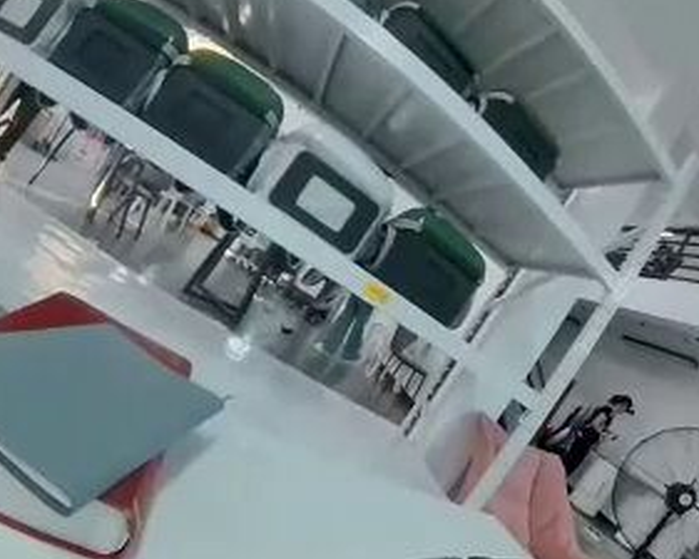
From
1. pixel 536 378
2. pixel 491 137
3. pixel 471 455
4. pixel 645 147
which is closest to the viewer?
pixel 491 137

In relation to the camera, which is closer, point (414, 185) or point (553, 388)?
point (553, 388)

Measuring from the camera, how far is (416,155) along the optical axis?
49.98 inches

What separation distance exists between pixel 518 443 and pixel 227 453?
899 mm

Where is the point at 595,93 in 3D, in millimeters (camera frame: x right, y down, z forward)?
(706, -631, 1001)

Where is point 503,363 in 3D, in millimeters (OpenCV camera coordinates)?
(657, 353, 1504)

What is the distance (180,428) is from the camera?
0.298 metres

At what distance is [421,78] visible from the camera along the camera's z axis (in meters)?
0.826

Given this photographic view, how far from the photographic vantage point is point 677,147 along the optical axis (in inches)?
64.68

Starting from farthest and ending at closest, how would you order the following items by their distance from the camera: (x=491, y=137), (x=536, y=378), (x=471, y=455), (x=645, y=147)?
(x=536, y=378) → (x=471, y=455) → (x=645, y=147) → (x=491, y=137)

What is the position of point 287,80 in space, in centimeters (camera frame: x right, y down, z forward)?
(-24.0, -70.0, 136.9)

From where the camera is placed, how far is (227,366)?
47.38 inches

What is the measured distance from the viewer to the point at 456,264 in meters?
1.024

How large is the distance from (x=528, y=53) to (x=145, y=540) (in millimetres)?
1435

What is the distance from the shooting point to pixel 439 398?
158.3cm

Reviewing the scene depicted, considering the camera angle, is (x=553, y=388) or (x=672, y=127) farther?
(x=672, y=127)

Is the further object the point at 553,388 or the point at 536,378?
the point at 536,378

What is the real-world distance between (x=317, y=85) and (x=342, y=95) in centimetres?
9.5

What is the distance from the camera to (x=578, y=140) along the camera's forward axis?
124.6 cm

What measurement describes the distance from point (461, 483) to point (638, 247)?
1.170 metres

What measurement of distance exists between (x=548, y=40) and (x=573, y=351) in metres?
0.956

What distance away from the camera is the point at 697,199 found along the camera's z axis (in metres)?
1.851

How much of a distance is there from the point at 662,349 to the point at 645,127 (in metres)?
4.812
